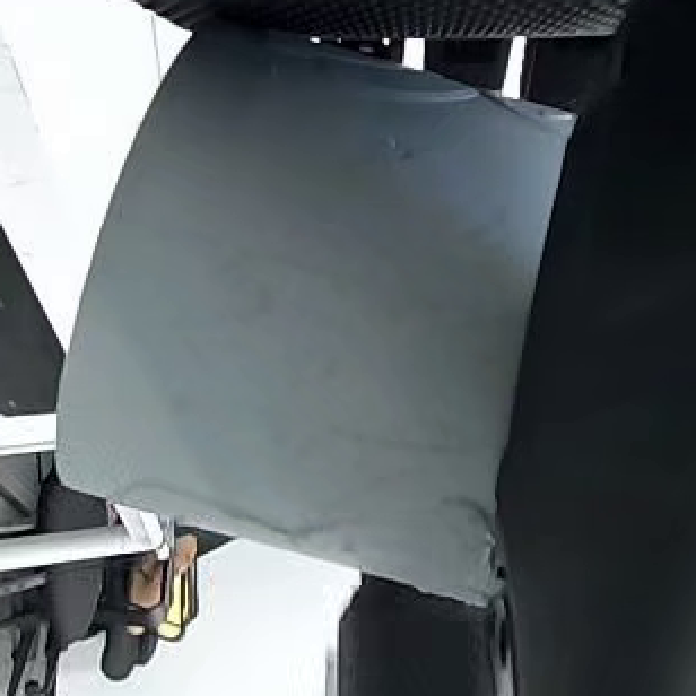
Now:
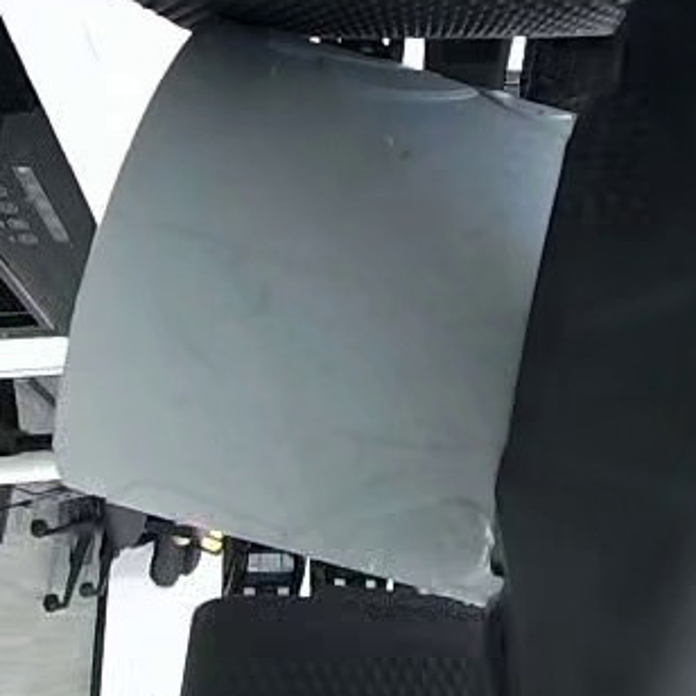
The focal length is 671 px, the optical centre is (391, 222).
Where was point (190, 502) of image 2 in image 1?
moved
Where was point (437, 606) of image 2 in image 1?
on the gripper
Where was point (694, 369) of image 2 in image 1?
on the gripper
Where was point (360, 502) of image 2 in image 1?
moved
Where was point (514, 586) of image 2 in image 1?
on the gripper
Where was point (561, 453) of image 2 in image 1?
on the gripper
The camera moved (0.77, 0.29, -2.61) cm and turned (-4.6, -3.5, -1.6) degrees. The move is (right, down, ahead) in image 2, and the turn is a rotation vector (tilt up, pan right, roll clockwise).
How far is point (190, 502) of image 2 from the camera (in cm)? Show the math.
In image 1: it moved, so can't triangulate
Depth by eye ≈ 6.8 cm
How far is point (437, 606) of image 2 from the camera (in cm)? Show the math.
In image 1: it moves with the camera, so can't triangulate
Depth by eye ≈ 7.0 cm
